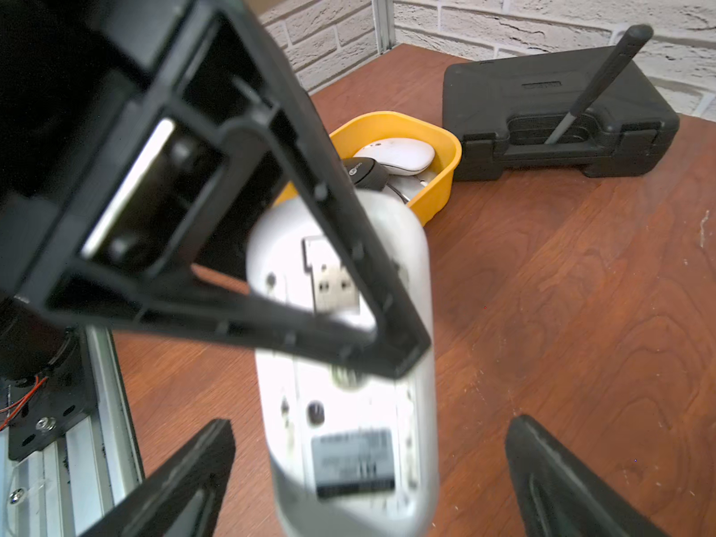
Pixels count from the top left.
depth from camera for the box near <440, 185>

12.3 inches or so.

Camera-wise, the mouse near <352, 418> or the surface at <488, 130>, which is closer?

It's the mouse near <352, 418>.

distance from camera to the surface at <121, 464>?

10.4 inches, roughly.

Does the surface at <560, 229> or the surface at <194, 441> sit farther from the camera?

The surface at <560, 229>, I'd say.

